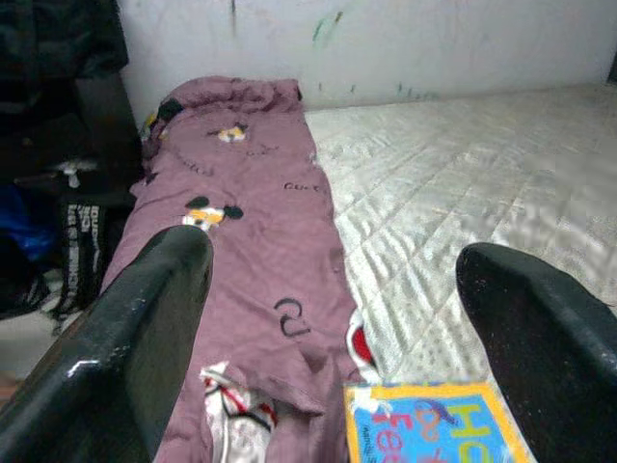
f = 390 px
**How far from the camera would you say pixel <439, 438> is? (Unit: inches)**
16.1 in

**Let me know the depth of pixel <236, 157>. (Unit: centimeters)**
101.3 cm

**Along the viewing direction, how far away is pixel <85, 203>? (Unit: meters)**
1.035 m

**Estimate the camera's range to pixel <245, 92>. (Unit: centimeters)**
127.5 cm

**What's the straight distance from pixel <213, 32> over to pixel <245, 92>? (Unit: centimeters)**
20.7 cm

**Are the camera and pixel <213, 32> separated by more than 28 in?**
Yes

